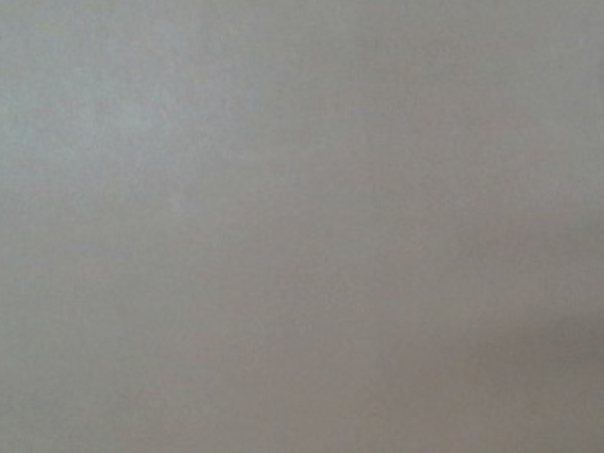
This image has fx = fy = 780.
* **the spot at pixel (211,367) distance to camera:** 61.7 cm
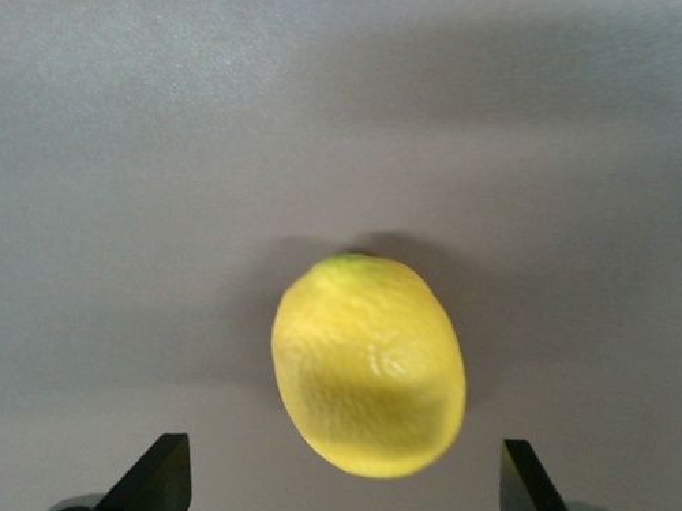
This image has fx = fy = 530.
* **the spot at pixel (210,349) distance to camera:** 22.5 cm
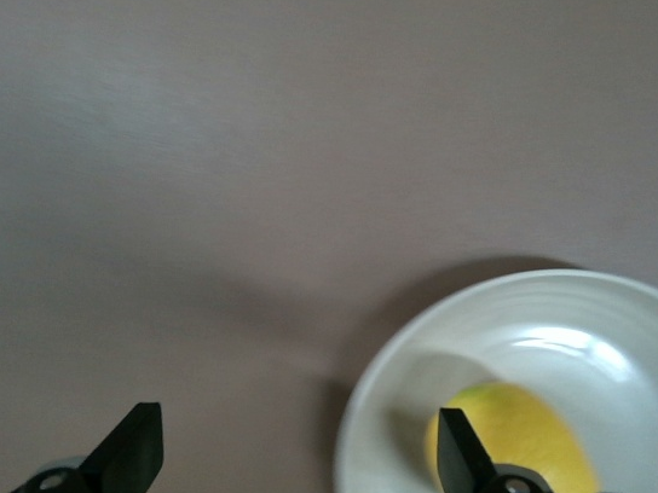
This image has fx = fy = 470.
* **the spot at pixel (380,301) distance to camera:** 23.8 cm
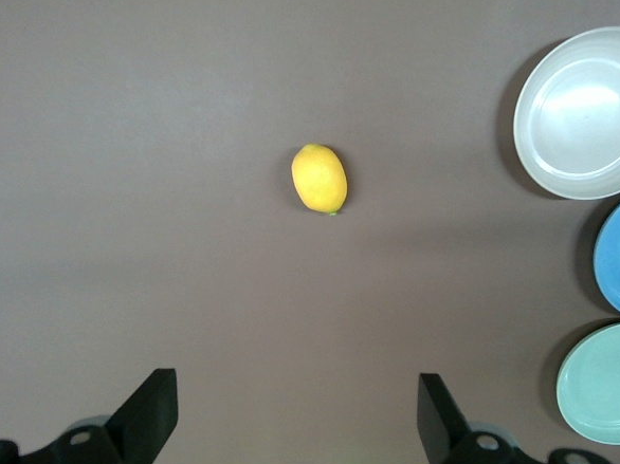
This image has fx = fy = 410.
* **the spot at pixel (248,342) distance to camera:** 59.9 cm
